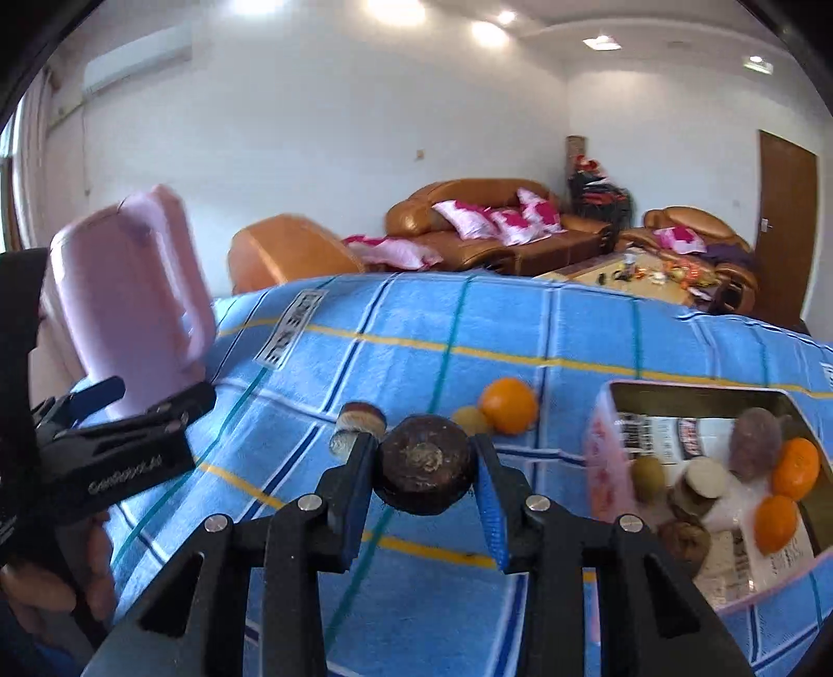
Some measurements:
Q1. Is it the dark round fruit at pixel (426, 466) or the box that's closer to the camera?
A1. The dark round fruit is closer to the camera.

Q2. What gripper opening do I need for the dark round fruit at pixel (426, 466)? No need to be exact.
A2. Approximately 0.03 meters.

